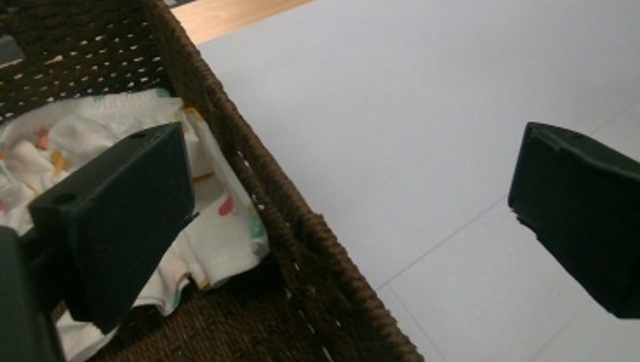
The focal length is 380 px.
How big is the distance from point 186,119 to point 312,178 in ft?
0.361

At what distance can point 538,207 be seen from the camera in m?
0.086

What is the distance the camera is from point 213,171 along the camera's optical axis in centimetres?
27.0

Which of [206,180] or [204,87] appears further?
[206,180]

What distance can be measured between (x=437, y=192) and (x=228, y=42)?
0.257 metres

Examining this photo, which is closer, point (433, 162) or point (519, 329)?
point (519, 329)

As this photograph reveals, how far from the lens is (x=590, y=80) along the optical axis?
0.384 meters

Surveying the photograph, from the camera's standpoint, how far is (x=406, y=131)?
13.31 inches

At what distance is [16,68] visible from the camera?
10.51 inches

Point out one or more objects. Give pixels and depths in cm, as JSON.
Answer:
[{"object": "cloth", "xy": [98, 126], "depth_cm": 25.4}, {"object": "basket wall", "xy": [303, 254], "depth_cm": 18.6}]

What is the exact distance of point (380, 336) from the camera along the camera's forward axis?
14.1cm

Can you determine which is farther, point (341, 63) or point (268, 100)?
point (341, 63)

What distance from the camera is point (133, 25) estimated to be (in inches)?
11.45

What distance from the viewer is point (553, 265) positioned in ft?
0.915

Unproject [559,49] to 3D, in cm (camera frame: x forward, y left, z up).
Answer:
(40.8, -26.3, 14.5)

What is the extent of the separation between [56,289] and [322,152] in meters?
0.267

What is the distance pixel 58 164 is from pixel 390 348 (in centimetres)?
26.9

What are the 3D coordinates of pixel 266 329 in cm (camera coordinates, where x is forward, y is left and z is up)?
(24.2, 3.4, -9.5)
